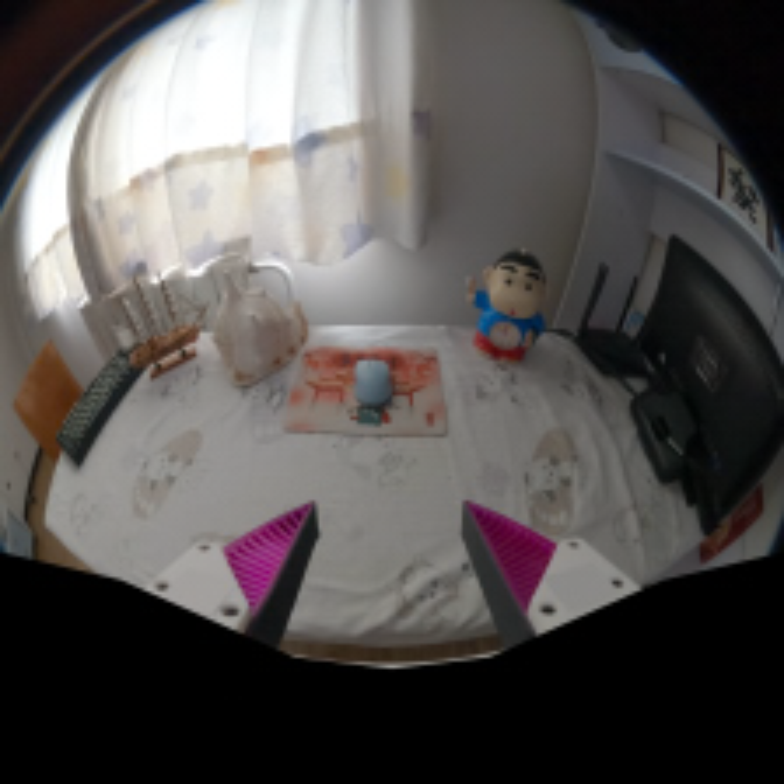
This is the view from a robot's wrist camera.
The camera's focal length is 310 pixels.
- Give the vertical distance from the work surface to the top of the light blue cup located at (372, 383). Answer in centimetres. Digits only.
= 4.1
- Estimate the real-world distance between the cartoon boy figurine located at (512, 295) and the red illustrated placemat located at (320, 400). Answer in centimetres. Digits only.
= 37.4
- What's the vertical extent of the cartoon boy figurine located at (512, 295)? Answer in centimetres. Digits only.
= 20.9
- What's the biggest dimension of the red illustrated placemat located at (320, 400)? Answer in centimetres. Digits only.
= 26.5
